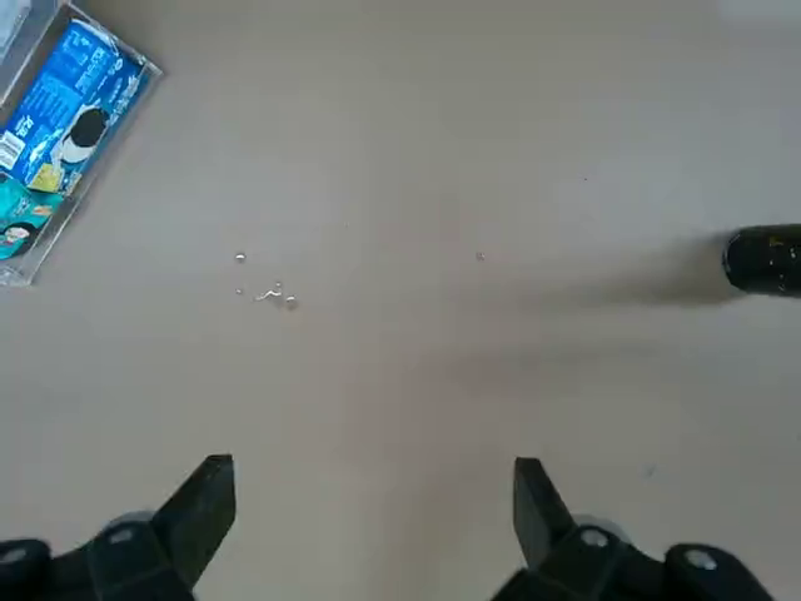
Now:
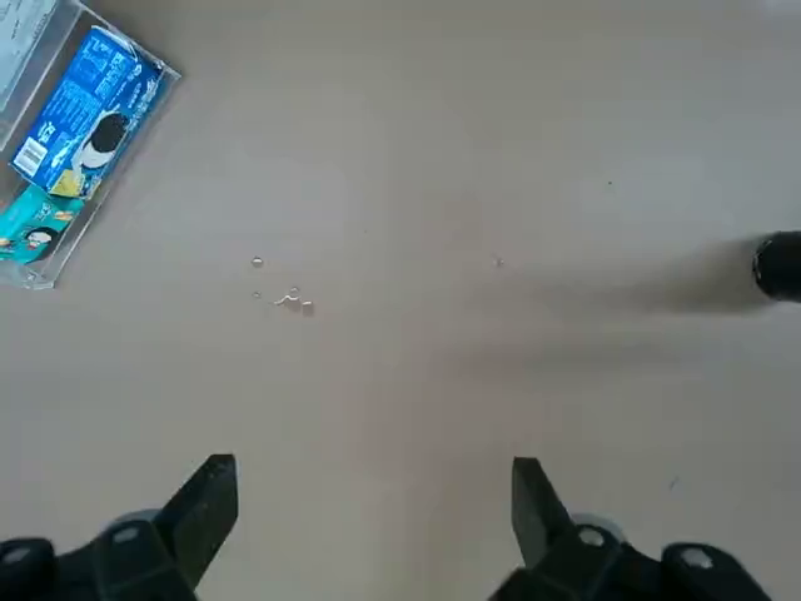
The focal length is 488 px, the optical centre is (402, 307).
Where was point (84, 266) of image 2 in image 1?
[63, 262]
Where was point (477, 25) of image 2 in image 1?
[457, 26]
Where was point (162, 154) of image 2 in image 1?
[143, 150]
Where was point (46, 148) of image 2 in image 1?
[24, 142]
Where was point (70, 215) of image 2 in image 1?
[49, 211]
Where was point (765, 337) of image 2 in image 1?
[736, 329]
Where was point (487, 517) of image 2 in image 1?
[471, 511]
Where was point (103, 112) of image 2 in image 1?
[83, 106]
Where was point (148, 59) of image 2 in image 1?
[129, 54]
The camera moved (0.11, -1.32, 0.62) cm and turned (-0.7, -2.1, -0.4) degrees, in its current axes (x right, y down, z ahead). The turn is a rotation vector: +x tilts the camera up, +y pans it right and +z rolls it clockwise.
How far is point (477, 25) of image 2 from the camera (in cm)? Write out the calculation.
Match in image 1: (457, 26)
Lens distortion: small
Without the rotation = (457, 26) rotated by (0.7, 2.1, 0.4) degrees = (478, 17)
Shift in y = 17 - 25 = -8 px, too small to triangulate
Depth by eye ~ 55.9 cm
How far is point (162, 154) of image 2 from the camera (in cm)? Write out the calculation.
Match in image 1: (143, 150)
Lens distortion: small
Without the rotation = (143, 150) rotated by (0.7, 2.1, 0.4) degrees = (166, 145)
Shift in y = 145 - 154 = -9 px, too small to triangulate
Depth by eye ~ 58.2 cm
